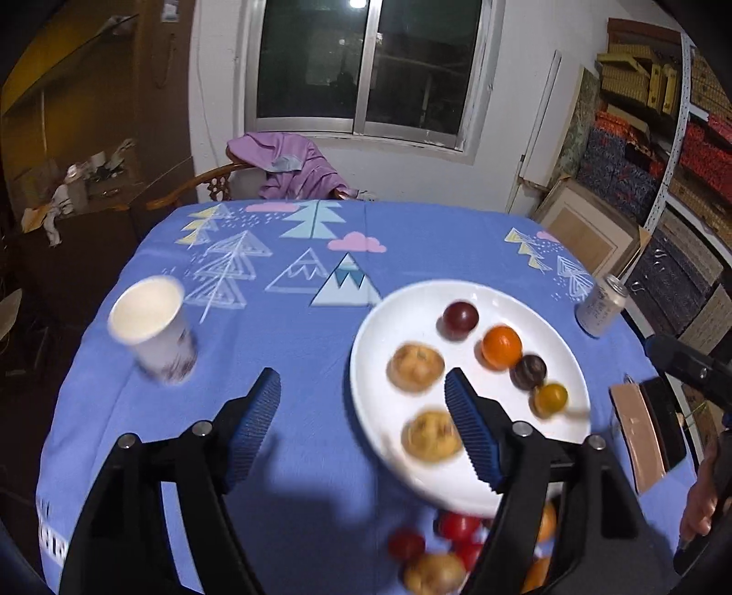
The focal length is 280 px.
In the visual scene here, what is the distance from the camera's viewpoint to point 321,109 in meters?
1.131

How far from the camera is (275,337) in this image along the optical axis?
282mm

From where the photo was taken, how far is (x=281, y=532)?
14.7 cm

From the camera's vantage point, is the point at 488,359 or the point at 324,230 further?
the point at 324,230

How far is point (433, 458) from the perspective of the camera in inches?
6.89

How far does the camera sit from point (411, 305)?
0.301m

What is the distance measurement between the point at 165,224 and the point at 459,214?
583mm

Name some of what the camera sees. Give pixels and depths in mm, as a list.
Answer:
- paper cup (153, 331): 175 mm
- white plate (375, 330): 265 mm

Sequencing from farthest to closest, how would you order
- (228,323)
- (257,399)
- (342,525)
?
(228,323)
(342,525)
(257,399)

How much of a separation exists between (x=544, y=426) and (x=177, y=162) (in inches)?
55.69

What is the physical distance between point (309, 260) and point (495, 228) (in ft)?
1.297

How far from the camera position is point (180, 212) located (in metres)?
0.455

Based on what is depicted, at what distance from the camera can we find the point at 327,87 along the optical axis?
1050 mm

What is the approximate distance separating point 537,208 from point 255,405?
5.844 feet

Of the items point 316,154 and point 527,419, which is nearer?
point 527,419

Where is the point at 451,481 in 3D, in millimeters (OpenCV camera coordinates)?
(70, 141, 181)

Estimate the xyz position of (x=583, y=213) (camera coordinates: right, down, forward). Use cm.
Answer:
(109.1, -43.2, 101.3)

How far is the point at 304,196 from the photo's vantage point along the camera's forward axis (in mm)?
926
